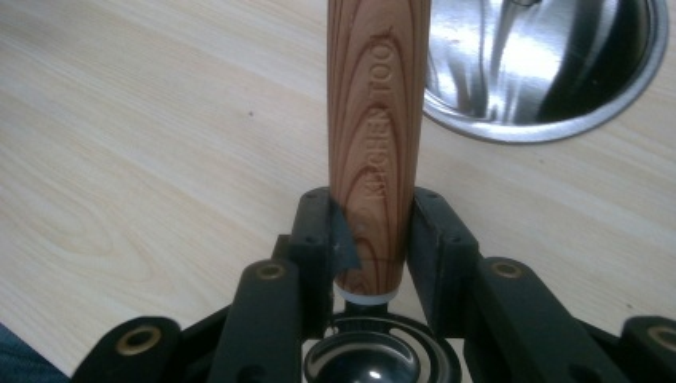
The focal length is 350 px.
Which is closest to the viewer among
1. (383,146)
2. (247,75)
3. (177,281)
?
(383,146)

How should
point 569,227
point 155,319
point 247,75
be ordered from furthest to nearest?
1. point 247,75
2. point 569,227
3. point 155,319

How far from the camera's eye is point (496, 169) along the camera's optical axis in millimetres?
172

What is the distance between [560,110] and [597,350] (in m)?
0.151

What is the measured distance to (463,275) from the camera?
0.246 feet

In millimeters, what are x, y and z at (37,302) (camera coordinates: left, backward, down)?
(169, -194, 63)

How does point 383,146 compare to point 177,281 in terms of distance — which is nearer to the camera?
point 383,146

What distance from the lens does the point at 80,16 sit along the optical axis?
0.239m

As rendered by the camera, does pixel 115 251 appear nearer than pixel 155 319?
No

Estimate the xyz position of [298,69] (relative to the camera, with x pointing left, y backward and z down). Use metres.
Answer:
(0.023, -0.203, -0.071)

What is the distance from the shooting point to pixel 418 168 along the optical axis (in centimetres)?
17.9

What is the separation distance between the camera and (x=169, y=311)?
181 millimetres

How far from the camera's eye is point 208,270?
0.184 metres

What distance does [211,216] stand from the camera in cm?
19.1

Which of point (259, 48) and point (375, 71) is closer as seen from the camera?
point (375, 71)

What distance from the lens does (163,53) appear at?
221 mm

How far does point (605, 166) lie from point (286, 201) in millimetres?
158

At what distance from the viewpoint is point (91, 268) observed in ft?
0.636

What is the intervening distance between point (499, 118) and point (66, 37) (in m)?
0.284

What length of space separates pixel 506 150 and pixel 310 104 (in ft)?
0.351

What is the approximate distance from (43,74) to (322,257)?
0.268 meters

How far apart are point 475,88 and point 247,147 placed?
0.414 feet

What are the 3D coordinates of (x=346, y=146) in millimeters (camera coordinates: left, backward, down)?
(-2, -86, -11)
